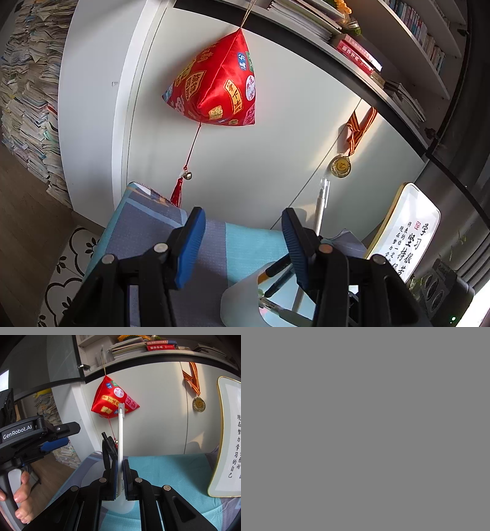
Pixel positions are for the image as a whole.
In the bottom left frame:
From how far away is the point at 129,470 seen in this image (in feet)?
0.309

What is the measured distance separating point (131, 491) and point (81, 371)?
0.590 meters

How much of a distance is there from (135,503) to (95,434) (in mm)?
501

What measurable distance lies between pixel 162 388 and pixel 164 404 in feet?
0.240

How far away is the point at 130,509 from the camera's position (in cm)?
14.1

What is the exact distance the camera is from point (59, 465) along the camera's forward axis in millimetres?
1252

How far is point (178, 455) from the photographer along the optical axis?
23.4 centimetres

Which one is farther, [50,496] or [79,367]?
[50,496]

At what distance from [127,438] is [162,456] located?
0.927 ft

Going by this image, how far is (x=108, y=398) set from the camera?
30.5 cm

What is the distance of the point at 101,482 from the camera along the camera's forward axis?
7.5 centimetres

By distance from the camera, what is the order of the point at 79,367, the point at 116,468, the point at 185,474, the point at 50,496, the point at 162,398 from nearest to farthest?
the point at 116,468
the point at 185,474
the point at 162,398
the point at 79,367
the point at 50,496

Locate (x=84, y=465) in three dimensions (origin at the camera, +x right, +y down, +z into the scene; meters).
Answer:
(-0.127, 0.097, 0.306)

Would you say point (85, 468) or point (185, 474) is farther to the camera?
point (85, 468)

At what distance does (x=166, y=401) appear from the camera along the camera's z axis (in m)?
0.346

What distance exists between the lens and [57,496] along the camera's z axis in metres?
0.186

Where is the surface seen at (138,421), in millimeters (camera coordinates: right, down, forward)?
(91, -81, 444)

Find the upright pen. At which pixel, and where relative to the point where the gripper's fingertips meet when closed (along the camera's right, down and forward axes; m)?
[120,431], offset (0.000, -0.047, 0.018)
